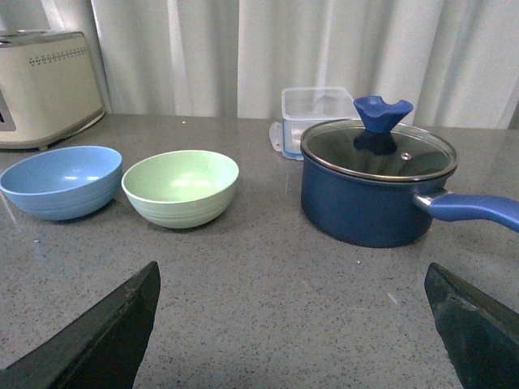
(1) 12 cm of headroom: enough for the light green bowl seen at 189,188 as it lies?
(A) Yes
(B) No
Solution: A
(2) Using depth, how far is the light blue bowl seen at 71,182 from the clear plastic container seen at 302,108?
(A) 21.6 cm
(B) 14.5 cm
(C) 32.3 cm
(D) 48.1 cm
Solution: D
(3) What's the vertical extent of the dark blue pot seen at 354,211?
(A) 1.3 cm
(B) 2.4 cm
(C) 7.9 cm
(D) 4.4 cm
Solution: C
